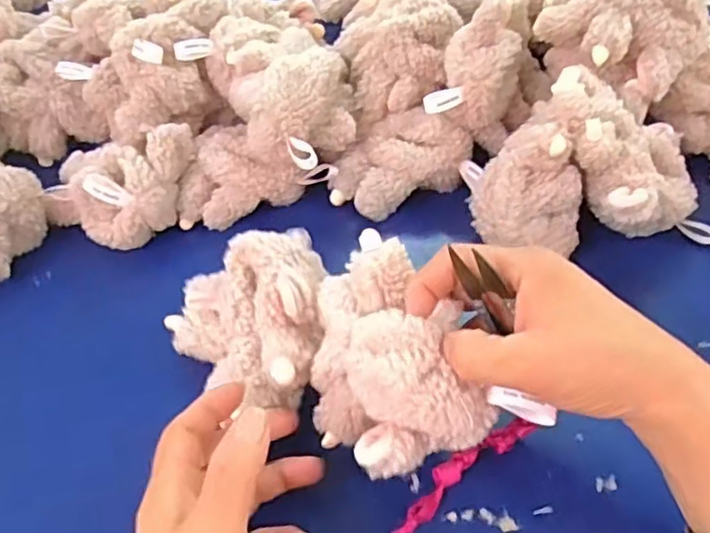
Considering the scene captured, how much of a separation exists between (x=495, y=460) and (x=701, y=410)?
0.123 metres

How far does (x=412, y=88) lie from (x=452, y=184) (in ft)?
0.269

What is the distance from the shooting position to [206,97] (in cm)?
53.7

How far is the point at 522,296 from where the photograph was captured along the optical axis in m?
0.308

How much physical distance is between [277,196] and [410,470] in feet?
0.880

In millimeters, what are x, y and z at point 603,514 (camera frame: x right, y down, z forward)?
(135, 134, 353)

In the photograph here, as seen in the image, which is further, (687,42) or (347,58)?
(347,58)

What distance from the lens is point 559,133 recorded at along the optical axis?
1.410 ft

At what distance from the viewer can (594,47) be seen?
1.518 feet

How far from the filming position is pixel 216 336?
0.420 m

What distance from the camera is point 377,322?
1.072 ft

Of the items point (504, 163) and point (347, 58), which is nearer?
point (504, 163)

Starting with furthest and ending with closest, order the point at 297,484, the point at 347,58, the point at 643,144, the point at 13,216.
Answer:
the point at 347,58 → the point at 13,216 → the point at 643,144 → the point at 297,484

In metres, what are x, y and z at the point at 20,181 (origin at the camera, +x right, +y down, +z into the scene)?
(-0.256, -0.065, 0.498)

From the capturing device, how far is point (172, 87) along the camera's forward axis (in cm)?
51.6

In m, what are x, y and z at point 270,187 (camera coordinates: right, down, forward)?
(-0.066, -0.062, 0.511)

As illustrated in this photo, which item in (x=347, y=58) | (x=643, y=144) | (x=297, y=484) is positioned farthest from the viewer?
(x=347, y=58)

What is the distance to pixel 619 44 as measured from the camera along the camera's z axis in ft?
1.503

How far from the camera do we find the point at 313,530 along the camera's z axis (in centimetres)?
35.8

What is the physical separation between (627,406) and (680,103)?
1.054ft

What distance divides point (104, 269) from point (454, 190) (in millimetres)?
285

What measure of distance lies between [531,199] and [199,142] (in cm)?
26.2
